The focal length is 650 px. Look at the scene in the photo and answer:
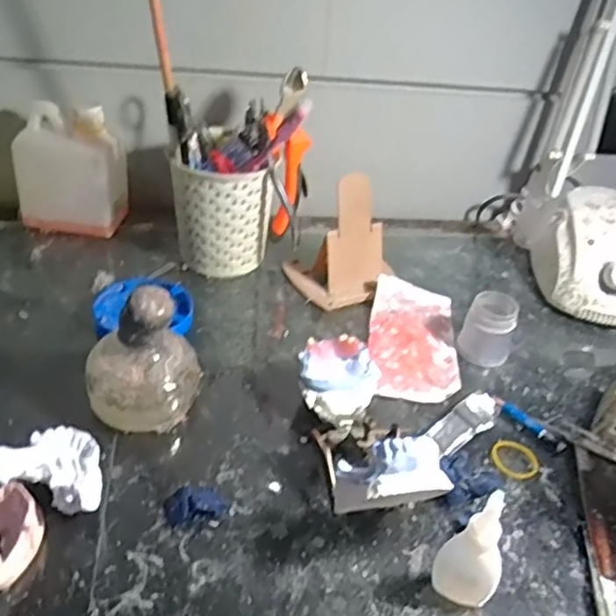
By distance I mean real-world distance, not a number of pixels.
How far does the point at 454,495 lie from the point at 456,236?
0.368 m

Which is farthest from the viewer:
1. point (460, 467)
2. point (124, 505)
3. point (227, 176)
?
point (227, 176)

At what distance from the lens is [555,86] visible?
2.265 ft

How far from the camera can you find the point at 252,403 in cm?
48.7

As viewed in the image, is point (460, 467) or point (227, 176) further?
point (227, 176)

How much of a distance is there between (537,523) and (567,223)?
312 millimetres

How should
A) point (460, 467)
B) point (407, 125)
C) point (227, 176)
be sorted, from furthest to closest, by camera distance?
point (407, 125) > point (227, 176) > point (460, 467)

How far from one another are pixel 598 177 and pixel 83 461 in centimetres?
65.5

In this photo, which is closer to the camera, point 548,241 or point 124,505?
point 124,505

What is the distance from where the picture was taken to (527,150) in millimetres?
724

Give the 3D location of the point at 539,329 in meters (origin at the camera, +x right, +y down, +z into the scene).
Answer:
(0.214, 0.020, 0.601)

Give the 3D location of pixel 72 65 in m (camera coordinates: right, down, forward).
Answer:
(-0.225, -0.232, 0.619)

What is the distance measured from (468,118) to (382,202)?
141 millimetres

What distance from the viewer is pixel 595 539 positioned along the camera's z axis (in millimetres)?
412

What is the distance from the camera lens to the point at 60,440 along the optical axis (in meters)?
0.410

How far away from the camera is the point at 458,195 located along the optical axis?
76.0 cm

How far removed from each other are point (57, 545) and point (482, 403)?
1.005ft

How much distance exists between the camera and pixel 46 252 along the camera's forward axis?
0.611 metres

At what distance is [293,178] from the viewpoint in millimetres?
611

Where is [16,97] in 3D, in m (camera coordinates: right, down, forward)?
(-0.283, -0.204, 0.628)

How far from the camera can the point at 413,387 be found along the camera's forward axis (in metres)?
0.511

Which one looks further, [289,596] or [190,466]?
[190,466]

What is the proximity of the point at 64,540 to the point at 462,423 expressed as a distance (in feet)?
0.919
